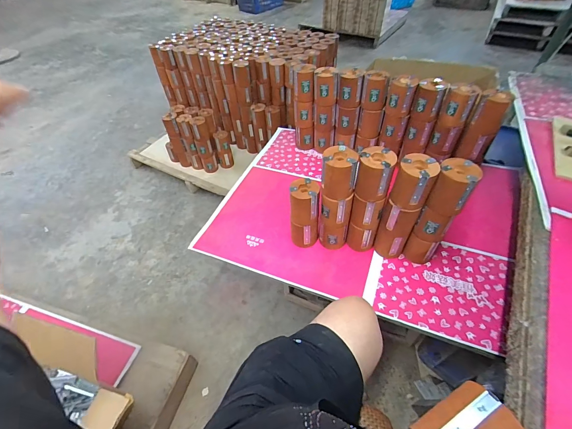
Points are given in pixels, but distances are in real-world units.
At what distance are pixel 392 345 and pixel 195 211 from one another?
3.667ft

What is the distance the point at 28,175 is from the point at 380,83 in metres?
2.09

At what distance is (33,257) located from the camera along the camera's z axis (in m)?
1.39

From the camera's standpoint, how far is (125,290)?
4.140ft

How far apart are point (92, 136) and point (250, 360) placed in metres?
2.19

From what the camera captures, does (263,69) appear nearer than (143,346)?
No

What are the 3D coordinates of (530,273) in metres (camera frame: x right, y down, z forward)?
(0.423, 0.101, 0.495)

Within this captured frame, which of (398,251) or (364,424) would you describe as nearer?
(364,424)

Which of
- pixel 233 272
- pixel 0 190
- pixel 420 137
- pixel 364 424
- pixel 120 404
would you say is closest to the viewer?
pixel 364 424

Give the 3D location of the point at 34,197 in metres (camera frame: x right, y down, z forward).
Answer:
(-1.443, -0.099, 1.657)

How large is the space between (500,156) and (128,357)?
1.68 m

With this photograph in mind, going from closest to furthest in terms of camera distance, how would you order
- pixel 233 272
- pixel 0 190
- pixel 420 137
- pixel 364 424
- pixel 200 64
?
pixel 364 424 < pixel 420 137 < pixel 233 272 < pixel 200 64 < pixel 0 190

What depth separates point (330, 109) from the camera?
39.13 inches

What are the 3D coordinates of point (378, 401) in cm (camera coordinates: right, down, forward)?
(31.2, 63.5, 97.3)

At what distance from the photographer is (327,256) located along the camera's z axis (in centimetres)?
80.5

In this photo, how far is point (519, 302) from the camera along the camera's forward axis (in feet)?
1.60

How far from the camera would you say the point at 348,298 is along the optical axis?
58.4 cm

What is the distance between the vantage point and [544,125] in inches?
29.26

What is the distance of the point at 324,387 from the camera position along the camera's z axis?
1.471 feet

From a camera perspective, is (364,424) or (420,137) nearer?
(364,424)

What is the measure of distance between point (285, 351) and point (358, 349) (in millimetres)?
131

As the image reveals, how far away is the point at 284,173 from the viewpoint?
107.0cm

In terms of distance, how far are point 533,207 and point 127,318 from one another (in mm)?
1376
